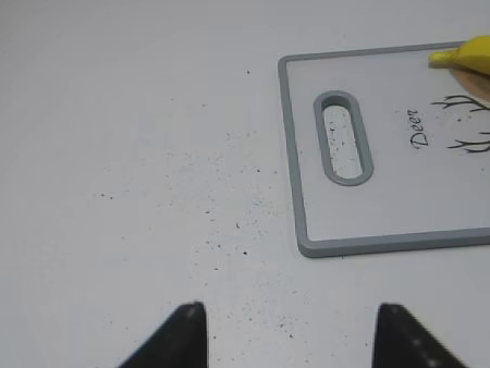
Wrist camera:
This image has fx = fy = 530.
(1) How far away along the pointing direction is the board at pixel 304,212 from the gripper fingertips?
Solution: 276 mm
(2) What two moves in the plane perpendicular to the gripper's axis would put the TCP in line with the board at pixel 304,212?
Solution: 14 mm right; 77 mm down
